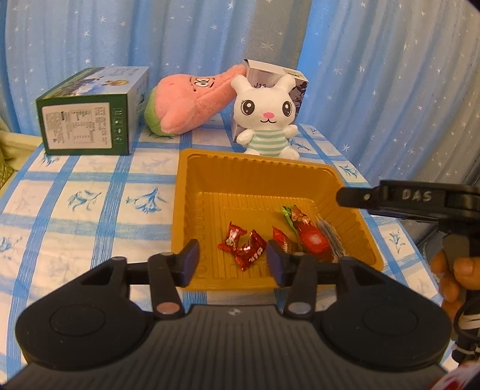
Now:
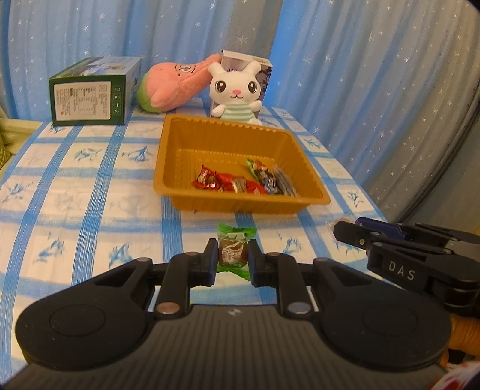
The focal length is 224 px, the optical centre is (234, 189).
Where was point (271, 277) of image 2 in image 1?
on the gripper
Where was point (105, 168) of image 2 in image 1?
[105, 222]
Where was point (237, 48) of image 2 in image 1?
[261, 55]
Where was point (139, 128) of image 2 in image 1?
[147, 160]
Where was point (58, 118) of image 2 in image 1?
[50, 147]
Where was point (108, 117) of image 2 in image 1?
[109, 146]
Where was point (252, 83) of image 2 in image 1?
[287, 104]
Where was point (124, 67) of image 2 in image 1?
[126, 81]
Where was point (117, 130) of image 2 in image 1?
[121, 163]
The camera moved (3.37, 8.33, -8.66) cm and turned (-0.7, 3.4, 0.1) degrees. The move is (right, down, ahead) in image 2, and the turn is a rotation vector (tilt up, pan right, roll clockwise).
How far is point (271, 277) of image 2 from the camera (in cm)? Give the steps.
In image 1: it moves with the camera, so can't triangulate
Depth by eye ≈ 9.2 cm
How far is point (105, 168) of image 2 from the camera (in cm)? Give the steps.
In image 1: (105, 222)
Lens distortion: too large to triangulate
Depth by eye ≈ 35.9 cm
